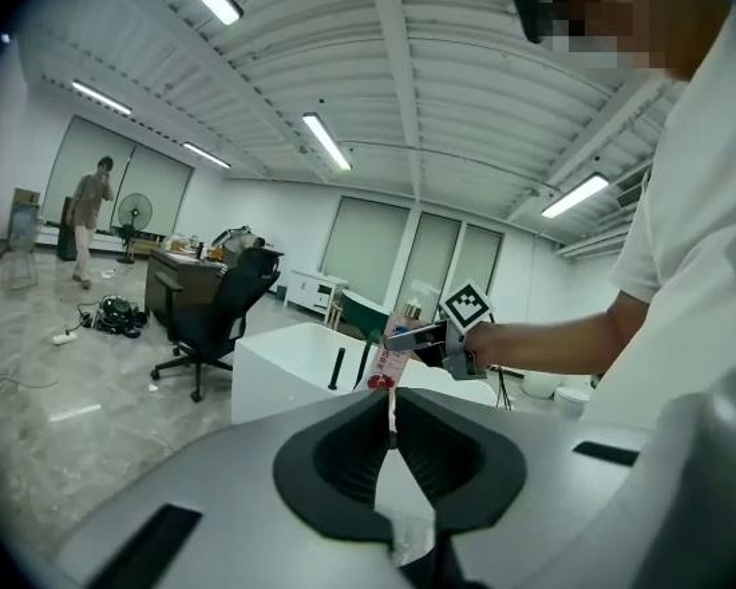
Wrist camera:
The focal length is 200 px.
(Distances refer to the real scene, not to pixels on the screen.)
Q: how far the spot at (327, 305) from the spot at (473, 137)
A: 10.8 ft
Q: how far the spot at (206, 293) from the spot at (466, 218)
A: 13.1 ft
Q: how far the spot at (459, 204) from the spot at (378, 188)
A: 5.1 ft
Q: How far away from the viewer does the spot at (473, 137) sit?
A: 5.6 ft
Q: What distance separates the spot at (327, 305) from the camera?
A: 11.8 ft
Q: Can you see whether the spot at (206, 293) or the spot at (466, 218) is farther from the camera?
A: the spot at (466, 218)
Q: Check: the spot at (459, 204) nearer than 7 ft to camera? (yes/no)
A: no
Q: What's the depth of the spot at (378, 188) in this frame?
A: 11.8 ft
